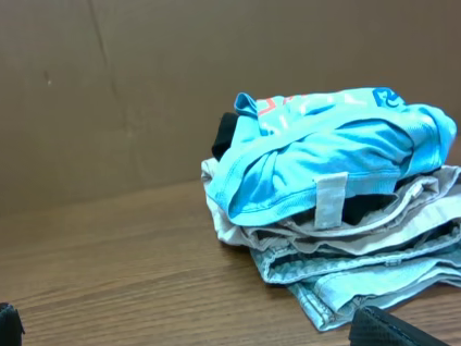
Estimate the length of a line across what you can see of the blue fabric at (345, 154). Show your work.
Actual size ≈ 20.2 cm
Endpoints: (219, 161), (448, 150)
Size in the image = √((448 - 219)² + (161 - 150)²) = 229 px
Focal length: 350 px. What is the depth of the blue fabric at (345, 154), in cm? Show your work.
Depth = focal length × actual size / size in the image = 350 × 20.2 / 229 = 30.9 cm
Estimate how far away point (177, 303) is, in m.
0.367
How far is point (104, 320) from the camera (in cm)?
36.7
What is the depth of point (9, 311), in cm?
9.0
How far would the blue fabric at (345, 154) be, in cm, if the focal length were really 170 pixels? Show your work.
Depth = focal length × actual size / size in the image = 170 × 20.2 / 229 = 15.0 cm
